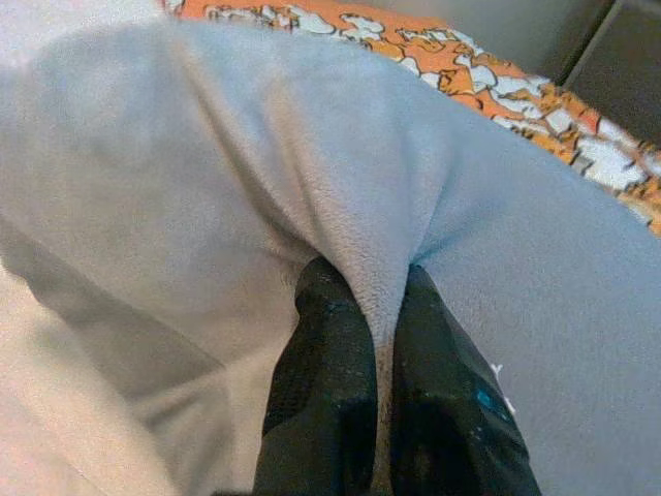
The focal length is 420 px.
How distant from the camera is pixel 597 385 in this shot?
0.291ft

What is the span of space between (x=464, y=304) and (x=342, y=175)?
42mm

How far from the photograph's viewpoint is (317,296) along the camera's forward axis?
74 millimetres

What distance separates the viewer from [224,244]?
0.370 feet

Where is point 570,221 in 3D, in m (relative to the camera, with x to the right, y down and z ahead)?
(0.066, -0.008, 0.118)

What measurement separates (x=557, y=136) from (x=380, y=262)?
0.839 m

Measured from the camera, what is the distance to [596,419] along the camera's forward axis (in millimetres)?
84

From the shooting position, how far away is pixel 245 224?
0.111m

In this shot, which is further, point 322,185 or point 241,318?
point 241,318

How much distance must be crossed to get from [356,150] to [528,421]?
0.222 ft

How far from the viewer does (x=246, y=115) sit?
114 millimetres

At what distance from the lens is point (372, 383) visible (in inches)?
2.47

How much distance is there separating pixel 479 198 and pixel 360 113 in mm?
39

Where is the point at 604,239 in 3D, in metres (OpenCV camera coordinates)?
(0.074, -0.003, 0.114)

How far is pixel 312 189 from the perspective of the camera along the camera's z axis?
89mm

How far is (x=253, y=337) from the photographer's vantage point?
0.364 ft

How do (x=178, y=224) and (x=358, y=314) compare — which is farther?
(x=178, y=224)

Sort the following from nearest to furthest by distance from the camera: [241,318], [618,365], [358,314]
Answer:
[358,314] < [618,365] < [241,318]

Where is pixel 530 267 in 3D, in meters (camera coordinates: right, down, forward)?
(0.050, 0.005, 0.108)

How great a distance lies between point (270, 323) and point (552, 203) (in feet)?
0.285

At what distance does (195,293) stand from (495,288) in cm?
7.8

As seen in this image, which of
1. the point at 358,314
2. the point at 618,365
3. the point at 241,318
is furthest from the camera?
the point at 241,318
